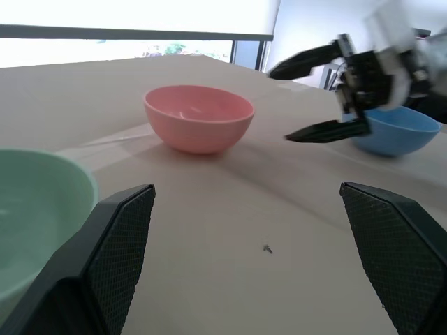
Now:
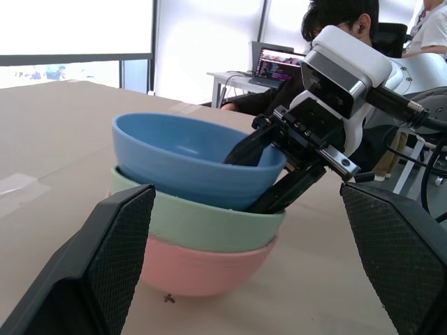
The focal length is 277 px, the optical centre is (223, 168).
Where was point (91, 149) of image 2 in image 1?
hidden
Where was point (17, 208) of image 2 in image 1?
[145, 149]
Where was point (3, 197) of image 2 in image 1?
[135, 140]
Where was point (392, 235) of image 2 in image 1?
on the gripper
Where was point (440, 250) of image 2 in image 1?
on the gripper
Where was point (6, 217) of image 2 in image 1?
[137, 155]
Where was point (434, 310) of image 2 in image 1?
on the gripper
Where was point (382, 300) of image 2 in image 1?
on the gripper
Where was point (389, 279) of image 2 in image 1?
on the gripper
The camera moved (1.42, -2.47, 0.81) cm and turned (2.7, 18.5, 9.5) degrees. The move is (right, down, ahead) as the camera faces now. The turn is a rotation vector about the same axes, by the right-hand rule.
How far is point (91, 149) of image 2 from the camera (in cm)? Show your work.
Match in image 1: hidden, so can't triangulate
Estimated depth ≈ 42.8 cm
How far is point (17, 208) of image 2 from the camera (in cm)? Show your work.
Match in image 1: (145, 149)
Lens distortion: small
With the camera's turn undone = (145, 149) rotated by (-2.7, -18.5, -9.5) degrees = (34, 184)
Parallax in y = 184 − 208 = -24 px
Pixels from centre = 184 − 168 = 16 px
Depth = (focal length × move down − pixels from centre × move ahead) ÷ parallax = (277 × (-2.47) − 16 × 0.81) ÷ (-24) = (-684.19 − 12.96) ÷ (-24) = -697.15 ÷ (-24) = 29.0 cm
